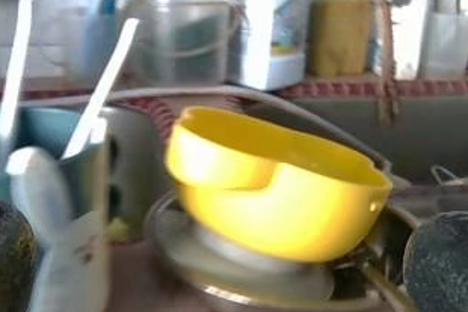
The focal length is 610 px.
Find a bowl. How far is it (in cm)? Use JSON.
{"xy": [287, 193], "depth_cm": 25.0}
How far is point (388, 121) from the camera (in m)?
0.711
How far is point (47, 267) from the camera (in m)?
0.225
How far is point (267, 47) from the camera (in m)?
0.636
